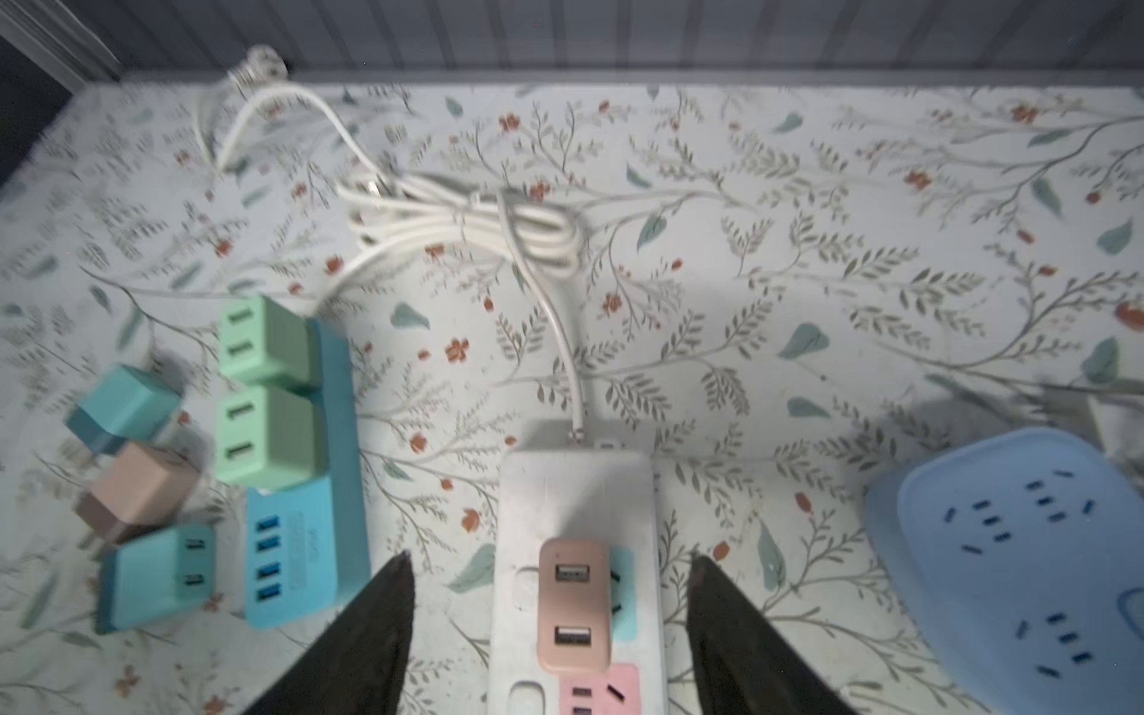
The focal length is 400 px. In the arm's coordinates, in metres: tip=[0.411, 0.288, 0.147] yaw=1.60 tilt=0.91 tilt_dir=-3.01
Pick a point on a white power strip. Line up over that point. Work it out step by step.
White power strip: pixel (569, 493)
Going straight down, the gripper lands at: (568, 566)
Gap right in the picture: about -0.002 m
Gap up in the picture: about 0.029 m
Picture right, in the arm's axes = (cos(yaw), sin(yaw)) = (cos(1.60), sin(1.60)) = (-0.029, 1.000)
Picture up, in the arm's axes = (-sin(yaw), cos(yaw)) = (-1.000, -0.029)
Move = gap right * picture right + gap up * picture up = -0.002 * (-0.029, 1.000) + 0.029 * (-1.000, -0.029) = (-0.029, -0.003) m
Target = tip + move = (0.411, 0.288) + (-0.029, -0.003) = (0.382, 0.285) m
Distance to move = sqrt((-0.029)^2 + (-0.003)^2) = 0.029 m
Lined up before moving (within 0.02 m)? 0.029 >= 0.02, so no
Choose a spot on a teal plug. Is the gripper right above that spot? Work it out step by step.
Teal plug: pixel (125, 410)
Going straight down, the gripper lands at: (568, 566)
Gap right in the picture: about -0.286 m
Gap up in the picture: about 0.081 m
Picture right, in the arm's axes = (cos(yaw), sin(yaw)) = (cos(1.60), sin(1.60)) = (-0.029, 1.000)
Picture up, in the arm's axes = (-sin(yaw), cos(yaw)) = (-1.000, -0.029)
Move = gap right * picture right + gap up * picture up = -0.286 * (-0.029, 1.000) + 0.081 * (-1.000, -0.029) = (-0.073, -0.288) m
Target = tip + move = (0.411, 0.288) + (-0.073, -0.288) = (0.338, 0.000) m
Distance to move = sqrt((-0.073)^2 + (-0.288)^2) = 0.297 m
Lined up (within 0.02 m)? 0.297 >= 0.02, so no
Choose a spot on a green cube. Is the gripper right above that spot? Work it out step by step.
Green cube: pixel (268, 428)
Going straight down, the gripper lands at: (568, 566)
Gap right in the picture: about -0.137 m
Gap up in the picture: about 0.054 m
Picture right, in the arm's axes = (cos(yaw), sin(yaw)) = (cos(1.60), sin(1.60)) = (-0.029, 1.000)
Picture up, in the arm's axes = (-sin(yaw), cos(yaw)) = (-1.000, -0.029)
Move = gap right * picture right + gap up * picture up = -0.137 * (-0.029, 1.000) + 0.054 * (-1.000, -0.029) = (-0.050, -0.139) m
Target = tip + move = (0.411, 0.288) + (-0.050, -0.139) = (0.361, 0.149) m
Distance to move = sqrt((-0.050)^2 + (-0.139)^2) = 0.148 m
Lined up (within 0.02 m)? 0.148 >= 0.02, so no
